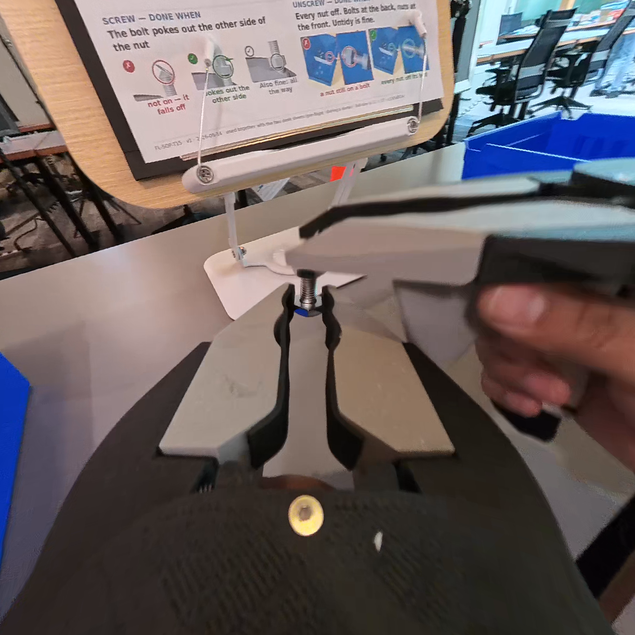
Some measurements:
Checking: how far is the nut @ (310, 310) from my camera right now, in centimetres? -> About 12.8 centimetres.
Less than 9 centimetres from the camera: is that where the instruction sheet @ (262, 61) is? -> Nope.
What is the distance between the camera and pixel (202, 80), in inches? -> About 8.0 inches.
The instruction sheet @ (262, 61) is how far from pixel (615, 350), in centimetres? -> About 27.3 centimetres.
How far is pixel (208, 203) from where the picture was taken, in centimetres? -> About 261.7 centimetres.
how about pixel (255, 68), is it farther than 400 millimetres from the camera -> Nope.
